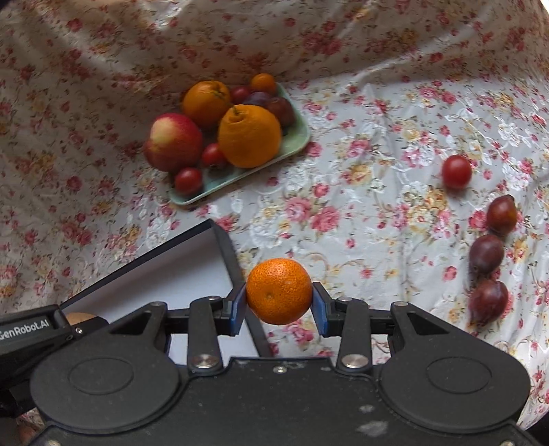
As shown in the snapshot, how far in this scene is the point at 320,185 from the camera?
25.1 cm

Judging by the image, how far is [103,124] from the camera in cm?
28.0

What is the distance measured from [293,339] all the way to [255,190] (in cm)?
15.5

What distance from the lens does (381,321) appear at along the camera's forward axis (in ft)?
0.276

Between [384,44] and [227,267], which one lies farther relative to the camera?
[384,44]

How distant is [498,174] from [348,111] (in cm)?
19.2

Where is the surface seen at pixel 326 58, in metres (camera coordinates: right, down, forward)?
(0.059, -0.219, 0.282)

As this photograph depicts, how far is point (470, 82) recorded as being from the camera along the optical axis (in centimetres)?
25.3

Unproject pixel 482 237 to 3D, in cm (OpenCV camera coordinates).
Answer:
(17.1, 1.1, 16.9)

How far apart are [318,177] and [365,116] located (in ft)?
0.316

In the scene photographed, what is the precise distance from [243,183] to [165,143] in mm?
99

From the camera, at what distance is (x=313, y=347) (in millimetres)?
196

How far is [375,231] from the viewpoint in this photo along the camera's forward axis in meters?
0.219

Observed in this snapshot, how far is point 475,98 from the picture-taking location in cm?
24.1

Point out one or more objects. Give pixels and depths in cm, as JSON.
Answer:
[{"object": "pale green tray", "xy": [292, 144], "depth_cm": 27.9}, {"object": "floral tablecloth", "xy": [360, 213], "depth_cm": 22.9}, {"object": "mandarin", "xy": [279, 291], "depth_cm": 11.7}, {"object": "cherry tomato", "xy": [456, 172], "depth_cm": 19.4}, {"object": "red-yellow apple", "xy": [173, 141], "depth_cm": 25.3}]

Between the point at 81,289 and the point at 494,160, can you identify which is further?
the point at 81,289

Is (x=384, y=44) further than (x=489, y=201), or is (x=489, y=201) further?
(x=384, y=44)

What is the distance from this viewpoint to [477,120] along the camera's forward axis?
229 mm
